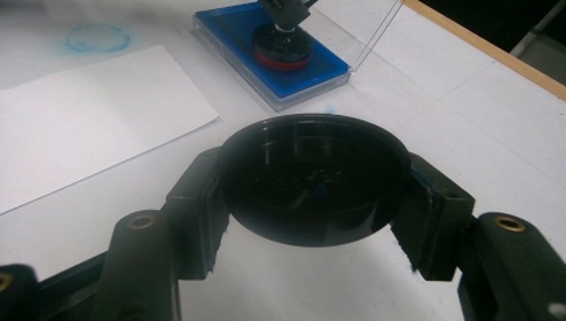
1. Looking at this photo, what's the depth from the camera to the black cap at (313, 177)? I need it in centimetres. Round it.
Estimated at 11 centimetres.
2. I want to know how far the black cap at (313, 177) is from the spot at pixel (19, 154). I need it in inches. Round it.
7 inches
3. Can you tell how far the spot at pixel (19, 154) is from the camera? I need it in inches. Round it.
Estimated at 7 inches.
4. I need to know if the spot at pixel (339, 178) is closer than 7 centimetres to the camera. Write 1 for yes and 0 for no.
0
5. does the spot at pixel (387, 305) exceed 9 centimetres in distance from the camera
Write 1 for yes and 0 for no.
1
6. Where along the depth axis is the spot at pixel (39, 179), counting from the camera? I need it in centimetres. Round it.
16 centimetres.
